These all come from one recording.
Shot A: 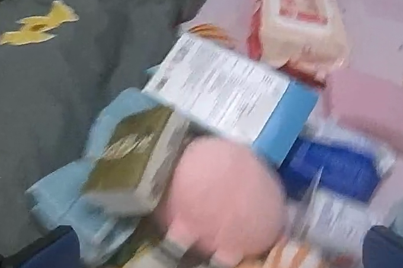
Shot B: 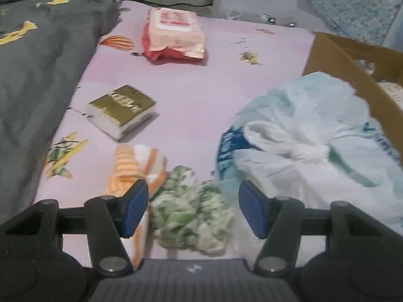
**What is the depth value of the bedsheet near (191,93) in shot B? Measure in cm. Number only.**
41.6

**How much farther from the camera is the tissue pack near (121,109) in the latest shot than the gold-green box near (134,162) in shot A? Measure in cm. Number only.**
4.6

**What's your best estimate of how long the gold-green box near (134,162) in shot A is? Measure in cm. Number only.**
8.1

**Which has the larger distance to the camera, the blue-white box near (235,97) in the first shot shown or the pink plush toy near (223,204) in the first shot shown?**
blue-white box

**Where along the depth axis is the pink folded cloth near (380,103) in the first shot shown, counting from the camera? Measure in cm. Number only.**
42.6

